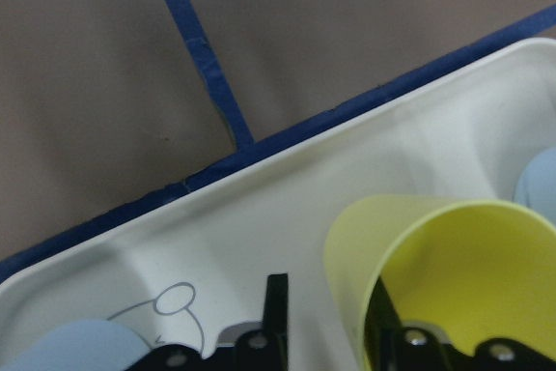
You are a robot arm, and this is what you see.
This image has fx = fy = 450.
With 0.08 metres more along my pointing direction, would I still be short of the yellow cup near 460,274? Yes or no?
no
The yellow cup near 460,274, left or right of the fingertips, and how much, in metres? Leave out the unit. Positive means right.
+0.064
